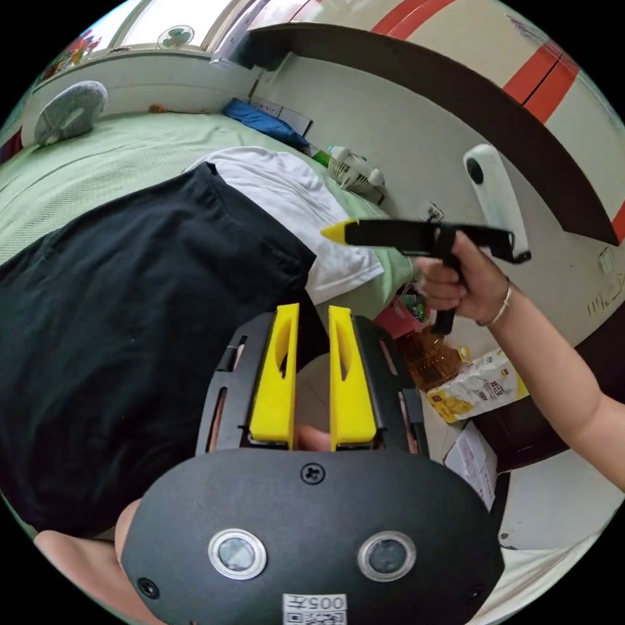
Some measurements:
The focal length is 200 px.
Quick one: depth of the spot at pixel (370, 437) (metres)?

Maybe 0.06 metres.

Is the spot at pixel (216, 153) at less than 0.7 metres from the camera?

yes

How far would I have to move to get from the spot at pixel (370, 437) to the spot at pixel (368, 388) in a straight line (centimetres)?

Roughly 2 centimetres in a straight line.

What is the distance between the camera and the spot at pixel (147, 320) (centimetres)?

Approximately 21 centimetres.

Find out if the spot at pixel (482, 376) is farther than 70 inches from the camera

no

